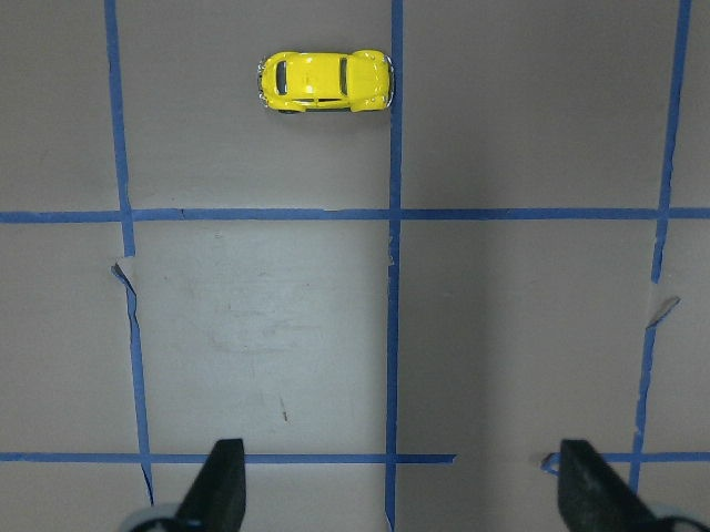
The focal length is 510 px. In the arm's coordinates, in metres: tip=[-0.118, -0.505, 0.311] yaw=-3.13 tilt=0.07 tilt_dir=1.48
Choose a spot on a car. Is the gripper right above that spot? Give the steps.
Car: at (300, 82)
Spot straight below the gripper: (373, 271)
Gap right in the picture ≈ -0.060 m
Gap up in the picture ≈ 0.163 m
Picture right, in the arm's axes = (cos(yaw), sin(yaw)) = (cos(-3.13), sin(-3.13)) = (-1.000, -0.012)
Picture up, in the arm's axes = (-sin(yaw), cos(yaw)) = (0.012, -1.000)
Move = gap right × picture right + gap up × picture up = -0.060 × (-1.000, -0.012) + 0.163 × (0.012, -1.000) = (0.062, -0.162) m
Goal = tip + move = (-0.118, -0.505) + (0.062, -0.162) = (-0.056, -0.667) m
Length of the move = √(0.062² + (-0.162)²) = 0.173 m
Lined up (within 0.02 m)? 0.173 ≥ 0.02, so no
